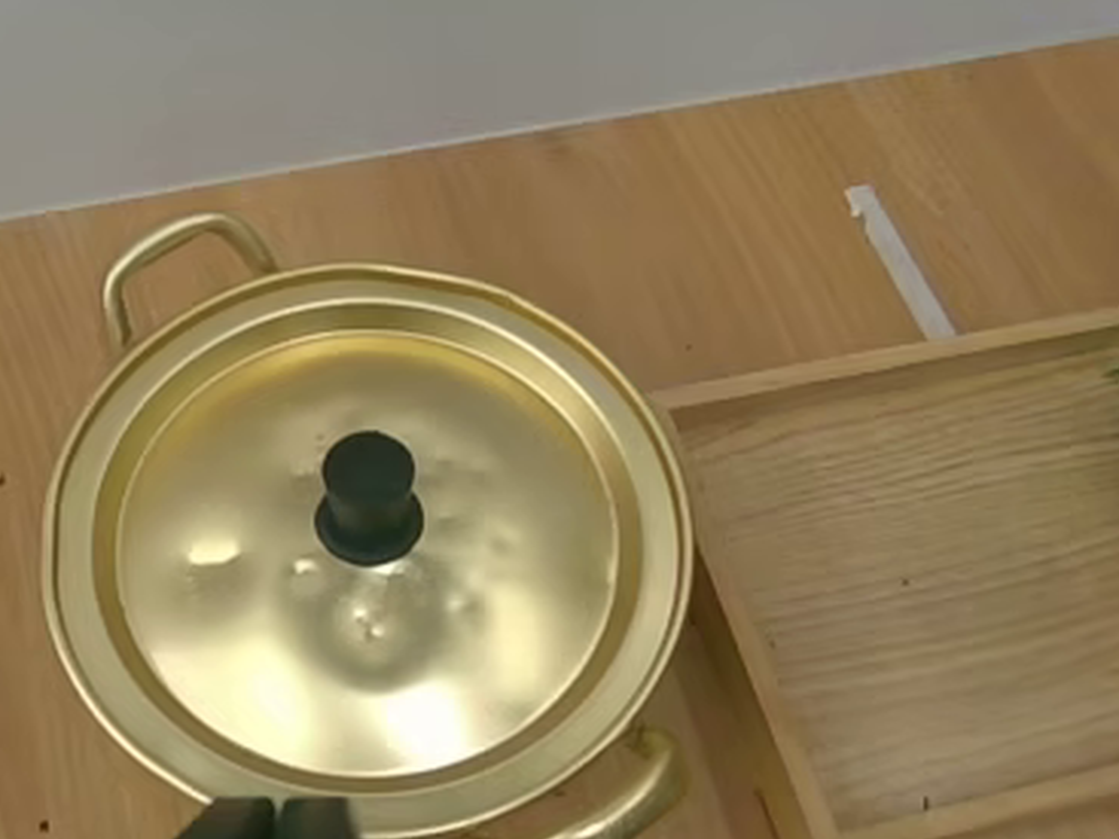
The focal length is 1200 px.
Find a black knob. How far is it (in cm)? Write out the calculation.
Pixel: (373, 501)
Endpoints: (368, 431), (368, 565)
Apparent size = 565 − 431 = 134 px
Real size ≈ 3.5 cm
Distance = focal length × real size / apparent size = 1200 × 3.5 / 134 = 31.3 cm
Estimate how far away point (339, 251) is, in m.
0.453
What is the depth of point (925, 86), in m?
0.499
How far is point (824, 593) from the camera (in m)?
0.378
